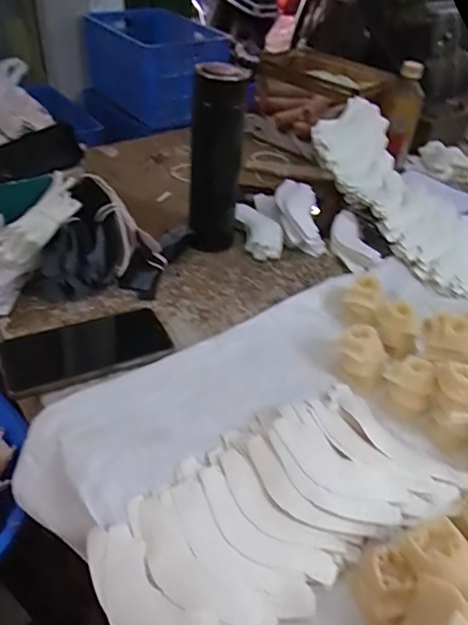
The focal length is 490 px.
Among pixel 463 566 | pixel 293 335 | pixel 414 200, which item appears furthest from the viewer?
pixel 414 200

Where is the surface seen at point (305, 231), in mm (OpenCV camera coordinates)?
(102, -114, 697)

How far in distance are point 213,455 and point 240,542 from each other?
0.258 feet

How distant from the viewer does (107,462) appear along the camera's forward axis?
40.6cm

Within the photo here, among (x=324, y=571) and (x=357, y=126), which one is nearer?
(x=324, y=571)

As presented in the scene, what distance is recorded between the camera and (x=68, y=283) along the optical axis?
55.7cm

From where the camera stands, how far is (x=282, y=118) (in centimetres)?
96.1

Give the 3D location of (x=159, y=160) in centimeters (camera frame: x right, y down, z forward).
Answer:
(-13.9, -28.6, 92.6)

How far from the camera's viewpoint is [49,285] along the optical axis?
1.841ft

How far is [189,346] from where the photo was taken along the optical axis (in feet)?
1.748

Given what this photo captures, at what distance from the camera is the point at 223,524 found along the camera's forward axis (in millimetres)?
373

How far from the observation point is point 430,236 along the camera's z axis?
68.7 centimetres

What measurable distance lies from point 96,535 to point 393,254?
0.519 meters

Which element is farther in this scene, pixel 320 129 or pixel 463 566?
pixel 320 129

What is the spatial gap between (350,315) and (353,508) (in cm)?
26.7

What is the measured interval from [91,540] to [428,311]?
459mm

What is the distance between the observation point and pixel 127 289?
23.65 inches

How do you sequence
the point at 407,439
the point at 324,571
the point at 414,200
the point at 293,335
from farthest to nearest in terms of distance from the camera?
1. the point at 414,200
2. the point at 293,335
3. the point at 407,439
4. the point at 324,571

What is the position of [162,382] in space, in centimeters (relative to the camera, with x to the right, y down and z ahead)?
(-7.0, 6.9, 48.3)

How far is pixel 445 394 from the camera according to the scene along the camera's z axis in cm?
44.4

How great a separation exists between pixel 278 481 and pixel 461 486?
0.156 m

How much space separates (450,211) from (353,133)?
20.4 cm

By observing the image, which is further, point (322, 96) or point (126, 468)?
point (322, 96)
